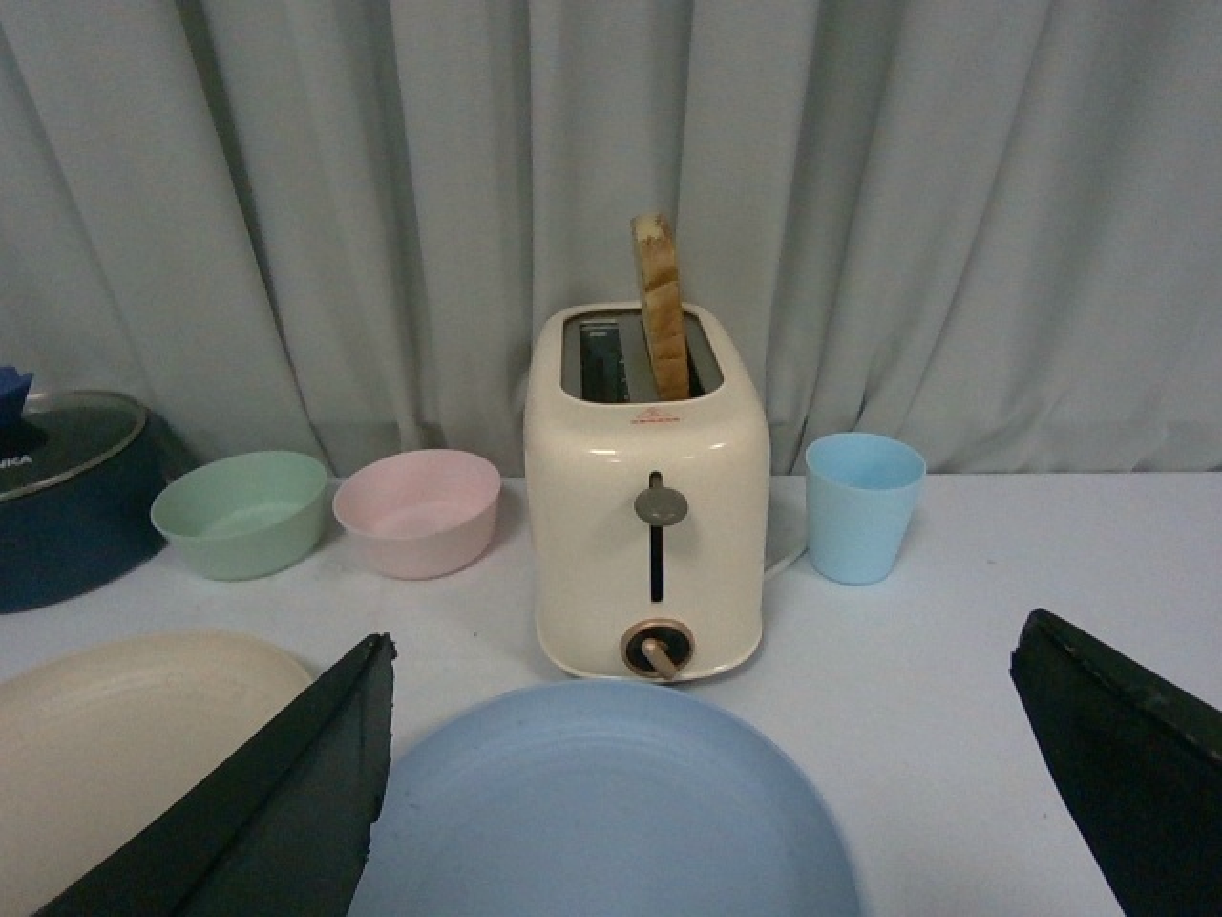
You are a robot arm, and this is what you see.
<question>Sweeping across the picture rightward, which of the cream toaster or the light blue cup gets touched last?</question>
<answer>the light blue cup</answer>
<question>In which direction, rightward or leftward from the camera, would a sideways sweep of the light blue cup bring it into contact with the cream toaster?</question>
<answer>leftward</answer>
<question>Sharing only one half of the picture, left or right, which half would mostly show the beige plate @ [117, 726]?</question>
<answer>left</answer>
